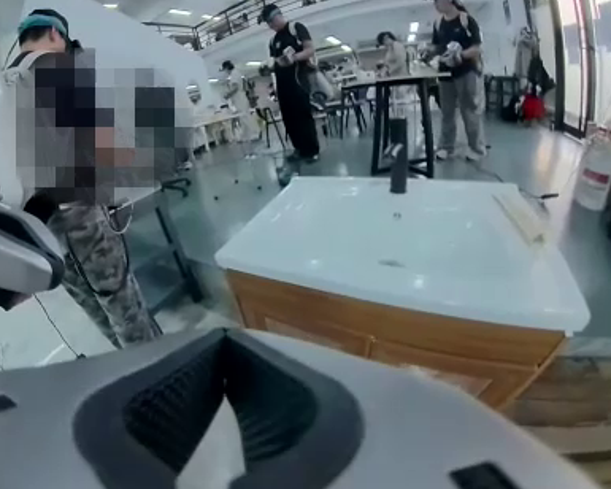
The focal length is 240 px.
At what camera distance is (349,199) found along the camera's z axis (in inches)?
24.07

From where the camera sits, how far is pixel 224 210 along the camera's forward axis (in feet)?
5.769

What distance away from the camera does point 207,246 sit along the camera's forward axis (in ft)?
4.400

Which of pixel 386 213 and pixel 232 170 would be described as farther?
pixel 232 170

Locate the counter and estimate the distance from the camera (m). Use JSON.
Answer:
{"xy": [419, 240], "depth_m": 0.495}

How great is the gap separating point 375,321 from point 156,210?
1037mm

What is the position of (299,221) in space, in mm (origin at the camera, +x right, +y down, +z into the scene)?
(-14, -53, 562)

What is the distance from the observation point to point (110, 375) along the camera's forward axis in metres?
0.054

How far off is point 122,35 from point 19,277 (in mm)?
4786

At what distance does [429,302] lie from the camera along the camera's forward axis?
0.332 metres

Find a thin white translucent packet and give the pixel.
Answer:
[202,477]

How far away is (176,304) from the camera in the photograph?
134.2cm

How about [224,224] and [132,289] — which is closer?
[132,289]

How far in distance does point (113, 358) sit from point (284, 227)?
0.481m

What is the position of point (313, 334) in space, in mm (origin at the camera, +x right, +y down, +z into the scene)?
(19, 170, 463)

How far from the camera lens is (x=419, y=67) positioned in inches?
57.49

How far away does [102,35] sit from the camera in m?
1.877

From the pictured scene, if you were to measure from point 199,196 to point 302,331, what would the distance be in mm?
1998

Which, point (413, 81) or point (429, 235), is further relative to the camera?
point (413, 81)
